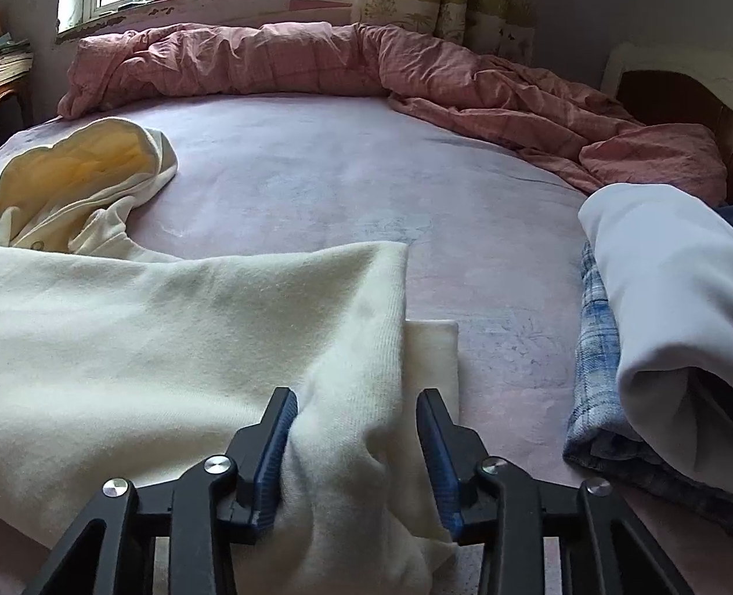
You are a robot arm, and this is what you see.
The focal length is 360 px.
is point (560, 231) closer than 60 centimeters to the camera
Yes.
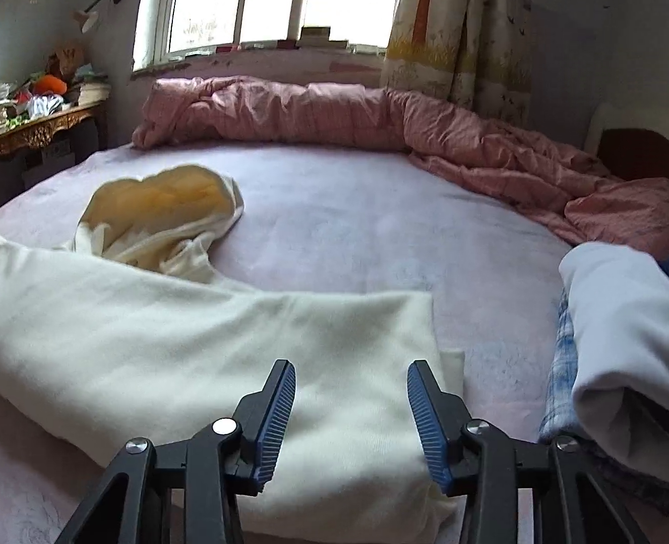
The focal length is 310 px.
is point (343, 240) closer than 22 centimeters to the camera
No.
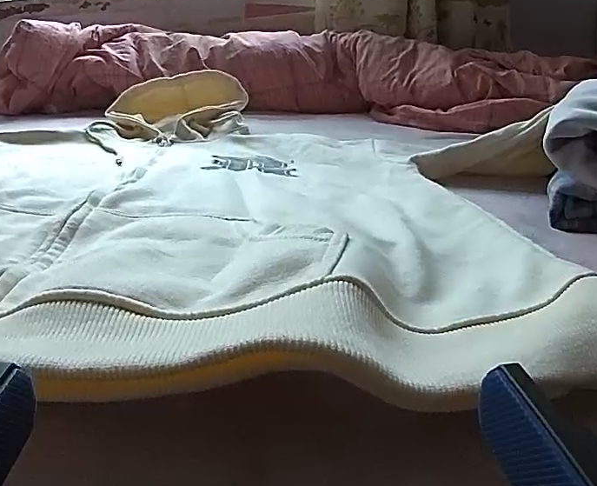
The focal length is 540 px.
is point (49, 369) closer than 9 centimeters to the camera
No.
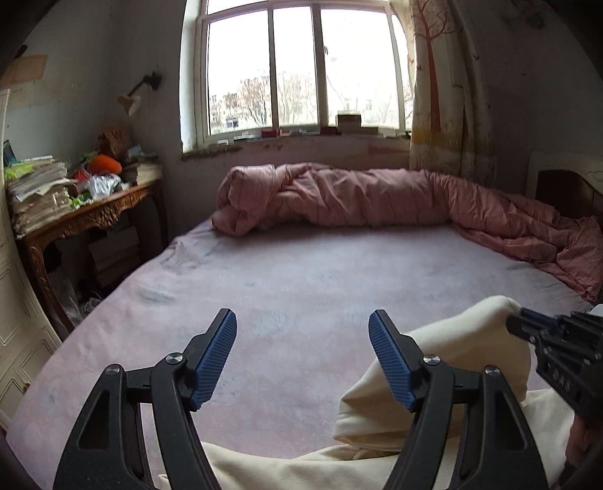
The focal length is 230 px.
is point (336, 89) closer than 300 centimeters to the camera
Yes.
